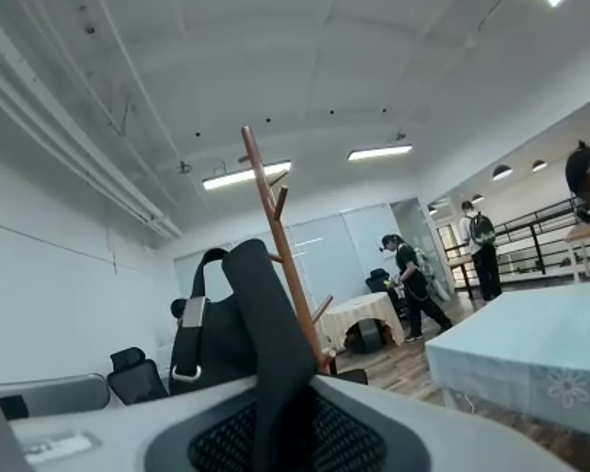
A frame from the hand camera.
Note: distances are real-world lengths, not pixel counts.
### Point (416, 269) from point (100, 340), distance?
3.63m.

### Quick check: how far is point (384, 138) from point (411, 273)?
3.12m.

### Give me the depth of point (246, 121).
3.08m.

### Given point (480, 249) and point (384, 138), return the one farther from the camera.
Point (384, 138).

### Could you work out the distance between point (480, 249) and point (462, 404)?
3.18m.

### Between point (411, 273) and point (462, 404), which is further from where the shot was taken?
Point (411, 273).

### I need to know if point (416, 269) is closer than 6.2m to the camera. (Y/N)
Y.

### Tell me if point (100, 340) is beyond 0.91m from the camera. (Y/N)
Y.

